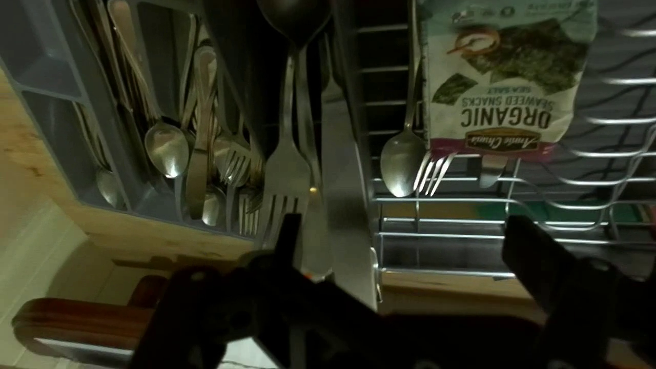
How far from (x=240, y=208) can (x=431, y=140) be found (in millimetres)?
280

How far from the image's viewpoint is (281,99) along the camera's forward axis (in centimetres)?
19.1

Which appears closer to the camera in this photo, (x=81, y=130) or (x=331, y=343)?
(x=331, y=343)

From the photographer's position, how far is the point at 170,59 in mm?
338

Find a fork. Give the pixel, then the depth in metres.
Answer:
(284, 174), 0.200 metres

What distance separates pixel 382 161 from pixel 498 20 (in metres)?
0.151

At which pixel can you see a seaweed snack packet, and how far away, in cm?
(507, 82), 22.3 cm

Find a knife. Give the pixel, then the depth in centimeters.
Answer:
(341, 169), 19.0 centimeters

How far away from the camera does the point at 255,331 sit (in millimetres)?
116

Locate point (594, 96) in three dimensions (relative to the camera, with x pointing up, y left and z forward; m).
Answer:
(0.058, -0.172, 0.244)

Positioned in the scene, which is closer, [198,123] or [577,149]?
[577,149]

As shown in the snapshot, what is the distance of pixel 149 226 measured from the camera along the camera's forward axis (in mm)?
589

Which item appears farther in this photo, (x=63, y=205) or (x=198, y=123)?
(x=63, y=205)

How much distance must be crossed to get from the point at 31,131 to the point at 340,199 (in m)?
0.460

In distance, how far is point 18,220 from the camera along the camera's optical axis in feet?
2.853

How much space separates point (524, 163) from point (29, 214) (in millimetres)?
1043

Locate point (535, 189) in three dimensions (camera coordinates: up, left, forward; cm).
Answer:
(-0.4, -19.1, 35.1)

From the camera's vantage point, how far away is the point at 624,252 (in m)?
0.339

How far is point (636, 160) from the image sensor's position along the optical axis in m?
0.305

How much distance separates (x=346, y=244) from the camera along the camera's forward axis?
0.191 meters
